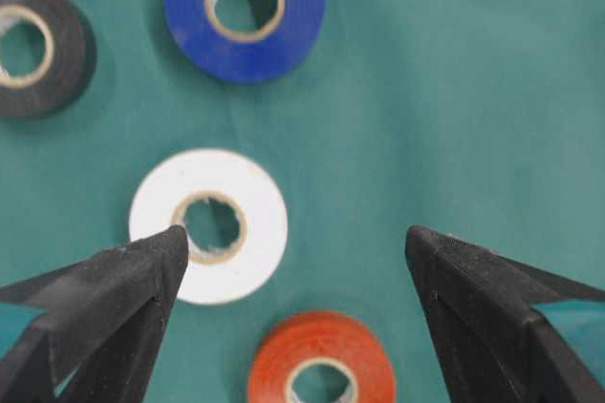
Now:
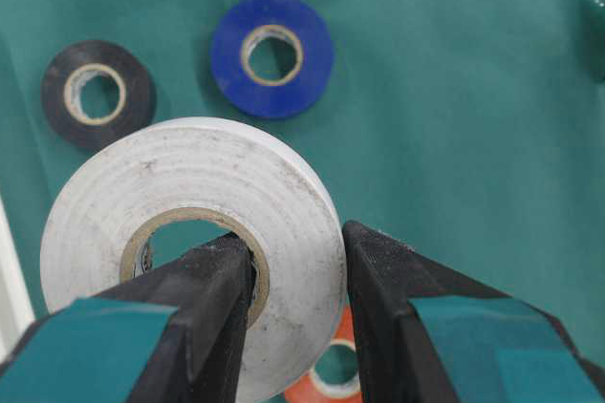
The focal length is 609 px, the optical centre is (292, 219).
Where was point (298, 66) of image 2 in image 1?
[279, 16]
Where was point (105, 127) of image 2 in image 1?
[28, 90]
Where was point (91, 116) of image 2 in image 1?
[11, 76]
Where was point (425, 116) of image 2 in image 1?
[437, 86]
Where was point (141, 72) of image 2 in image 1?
[74, 18]
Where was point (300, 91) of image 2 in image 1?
[281, 49]
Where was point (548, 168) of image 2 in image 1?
[585, 155]
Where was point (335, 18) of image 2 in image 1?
out of view
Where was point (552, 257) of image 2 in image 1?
[583, 263]
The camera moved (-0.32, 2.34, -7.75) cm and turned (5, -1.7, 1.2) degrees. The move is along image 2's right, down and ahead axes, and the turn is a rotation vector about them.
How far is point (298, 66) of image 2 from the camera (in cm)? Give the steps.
Match in image 1: (279, 16)
Lens distortion: small
Without the rotation = (279, 16) rotated by (-5, 1.7, -1.2) degrees = (294, 74)
Disparity in y = 74 - 66 = 8 px, too small to triangulate
Depth by eye ~ 37.4 cm
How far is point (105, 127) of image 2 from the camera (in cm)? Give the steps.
Match in image 1: (28, 90)
Lens distortion: small
Without the rotation = (28, 90) rotated by (-5, 1.7, -1.2) degrees = (51, 151)
Disparity in x = 51 - 105 = -54 px
Pixels from centre = 51 - 292 = -241 px
Depth = (focal length * move right - pixels from centre * move ahead) / disparity = (609 * (-0.32) - (-241) * (-7.75)) / (-54) = (-194.88 - 1867.75) / (-54) = -2062.63 / (-54) = 38.2 cm
